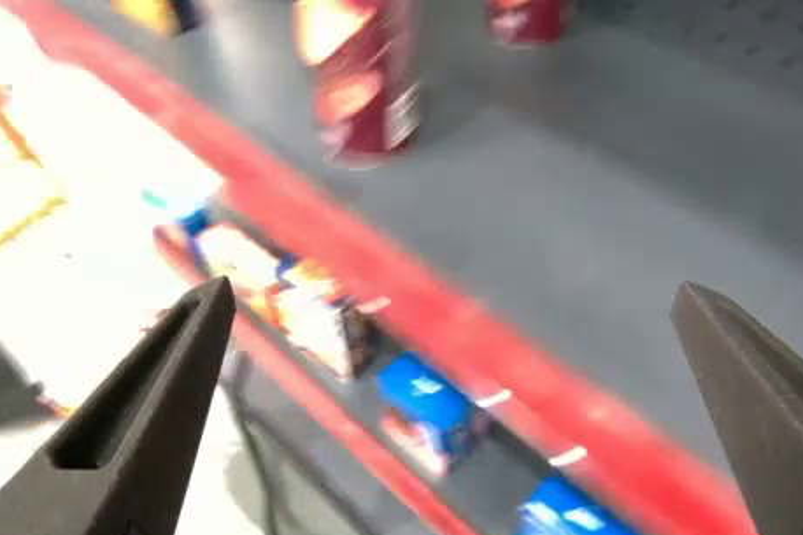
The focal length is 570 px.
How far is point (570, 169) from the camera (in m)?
0.353
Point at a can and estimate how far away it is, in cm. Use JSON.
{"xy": [355, 34], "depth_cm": 31.0}
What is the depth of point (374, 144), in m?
0.363
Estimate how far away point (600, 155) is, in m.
0.357
